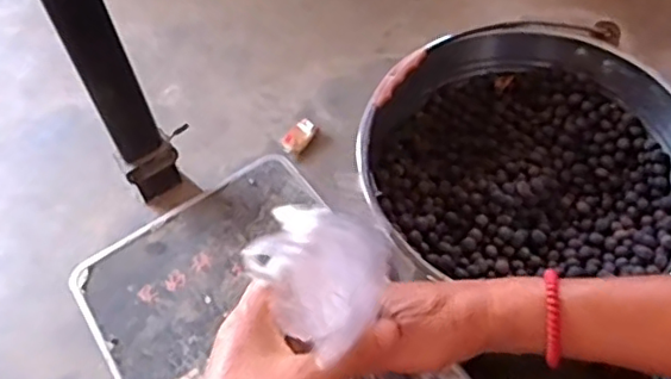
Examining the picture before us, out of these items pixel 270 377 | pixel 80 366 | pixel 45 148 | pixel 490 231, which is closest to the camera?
pixel 270 377

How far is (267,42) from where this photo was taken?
3.928 ft

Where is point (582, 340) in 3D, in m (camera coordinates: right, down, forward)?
(0.133, 0.080, 0.386)

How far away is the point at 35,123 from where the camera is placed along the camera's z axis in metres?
1.127

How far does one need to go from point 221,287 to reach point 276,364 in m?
0.477

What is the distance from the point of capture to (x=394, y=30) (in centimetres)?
118.6

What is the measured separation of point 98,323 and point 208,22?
2.051 ft

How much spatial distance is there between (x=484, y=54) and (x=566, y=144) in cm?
13.3

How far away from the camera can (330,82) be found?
1116 mm

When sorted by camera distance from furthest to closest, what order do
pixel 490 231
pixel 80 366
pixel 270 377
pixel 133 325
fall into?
pixel 80 366, pixel 133 325, pixel 490 231, pixel 270 377

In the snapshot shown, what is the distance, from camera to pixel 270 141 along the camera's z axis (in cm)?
106.3

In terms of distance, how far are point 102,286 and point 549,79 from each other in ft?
1.893

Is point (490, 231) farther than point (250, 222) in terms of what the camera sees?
No

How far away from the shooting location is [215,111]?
1104 mm

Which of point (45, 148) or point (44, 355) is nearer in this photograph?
point (44, 355)

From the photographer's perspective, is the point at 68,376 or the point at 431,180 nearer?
the point at 431,180

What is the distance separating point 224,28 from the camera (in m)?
1.215

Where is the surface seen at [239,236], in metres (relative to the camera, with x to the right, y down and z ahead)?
(-0.121, 0.056, 0.859)

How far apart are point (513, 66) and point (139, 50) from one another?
26.92 inches

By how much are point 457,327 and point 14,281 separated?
0.762 meters

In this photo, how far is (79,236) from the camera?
3.174ft

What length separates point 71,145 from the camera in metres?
1.092

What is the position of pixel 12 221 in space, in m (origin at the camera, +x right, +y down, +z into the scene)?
(-0.482, 0.045, 1.009)
